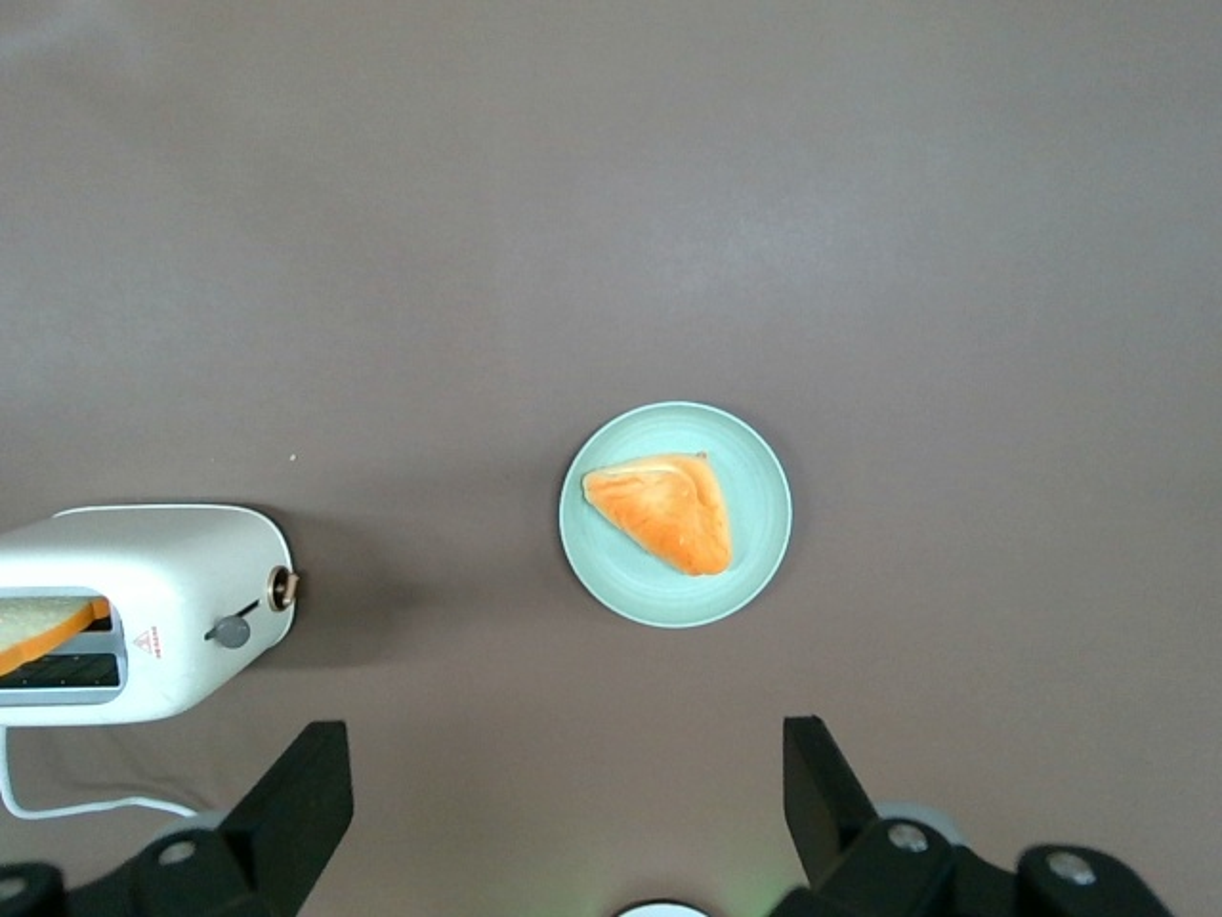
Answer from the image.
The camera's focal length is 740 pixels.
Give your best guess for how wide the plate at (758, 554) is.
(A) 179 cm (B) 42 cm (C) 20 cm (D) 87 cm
(C) 20 cm
